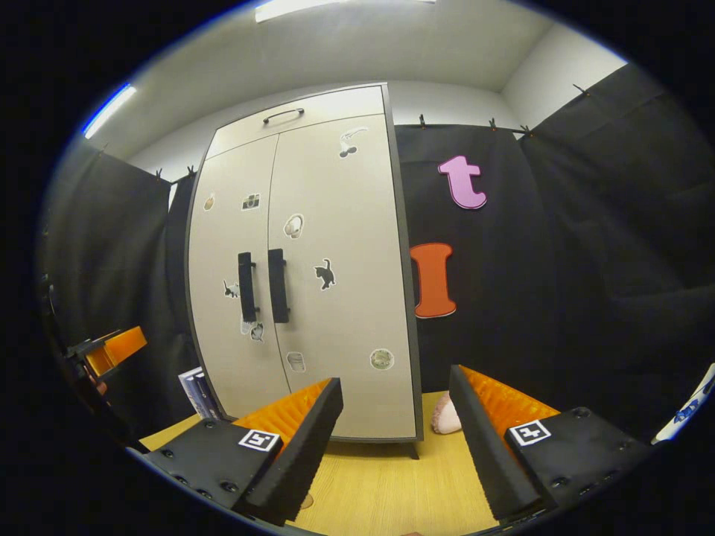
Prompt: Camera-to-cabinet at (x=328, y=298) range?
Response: Its depth is about 0.419 meters.

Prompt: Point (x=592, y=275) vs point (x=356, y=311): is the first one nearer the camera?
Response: No.

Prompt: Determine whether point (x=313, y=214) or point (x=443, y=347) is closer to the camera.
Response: Point (x=313, y=214) is closer to the camera.

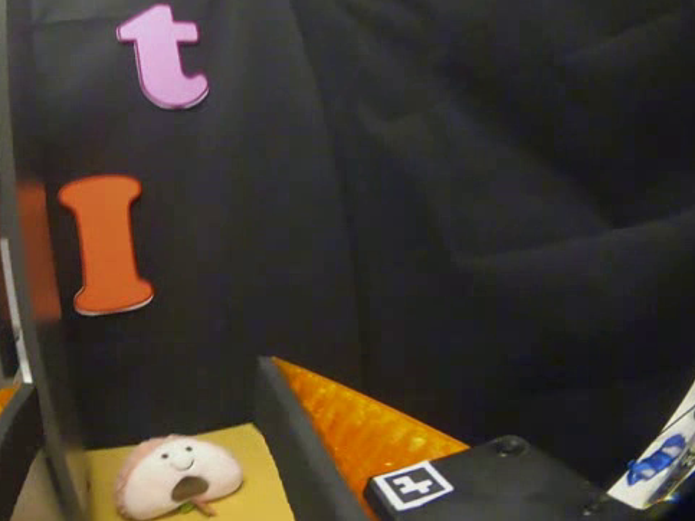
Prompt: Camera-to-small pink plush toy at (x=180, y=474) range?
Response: Its depth is about 0.664 meters.

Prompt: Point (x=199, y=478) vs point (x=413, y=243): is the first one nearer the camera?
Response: Yes.

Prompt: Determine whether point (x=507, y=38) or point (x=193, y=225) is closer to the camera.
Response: Point (x=507, y=38) is closer to the camera.

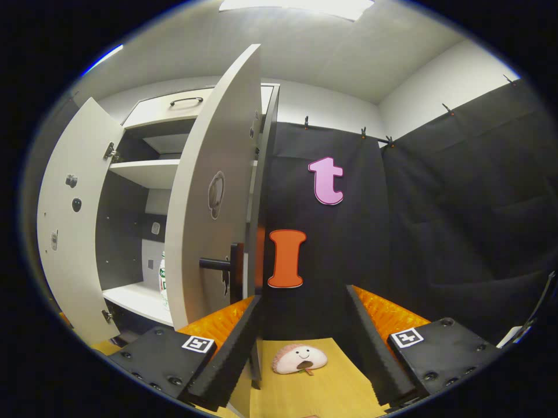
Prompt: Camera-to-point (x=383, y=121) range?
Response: Its depth is about 1.557 meters.

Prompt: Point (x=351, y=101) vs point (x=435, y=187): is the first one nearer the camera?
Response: No.

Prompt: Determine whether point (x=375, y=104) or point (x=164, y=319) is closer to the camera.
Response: Point (x=164, y=319) is closer to the camera.

